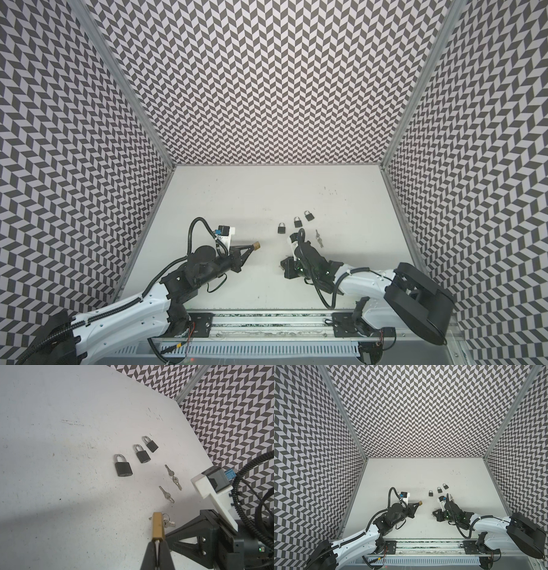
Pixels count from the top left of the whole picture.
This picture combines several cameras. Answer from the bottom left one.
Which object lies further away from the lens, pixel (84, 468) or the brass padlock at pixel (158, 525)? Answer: Pixel (84, 468)
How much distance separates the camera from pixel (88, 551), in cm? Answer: 18.7 centimetres
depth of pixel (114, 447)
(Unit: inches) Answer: 12.5 inches
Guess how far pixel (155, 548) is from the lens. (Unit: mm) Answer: 81 millimetres
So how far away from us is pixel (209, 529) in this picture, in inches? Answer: 6.8 inches
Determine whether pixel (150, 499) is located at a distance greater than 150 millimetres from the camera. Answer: Yep
